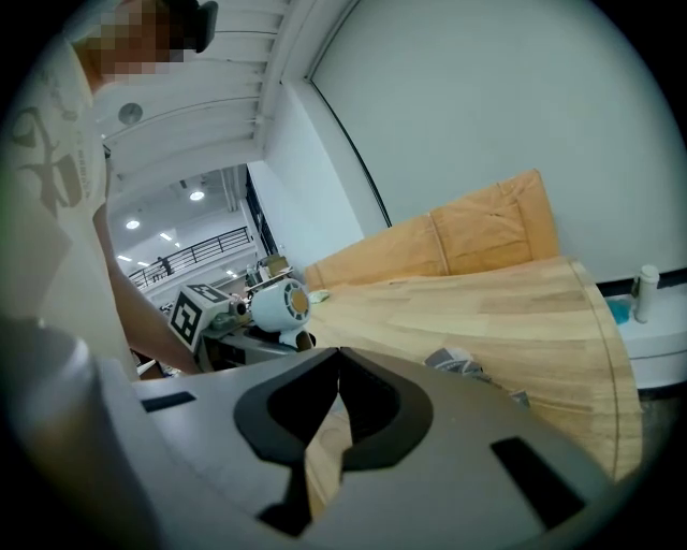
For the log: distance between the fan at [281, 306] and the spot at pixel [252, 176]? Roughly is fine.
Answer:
3.6 metres or so.
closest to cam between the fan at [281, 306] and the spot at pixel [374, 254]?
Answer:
The fan at [281, 306] is closest.
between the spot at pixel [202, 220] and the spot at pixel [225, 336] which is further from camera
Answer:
The spot at pixel [202, 220], it's more distant.
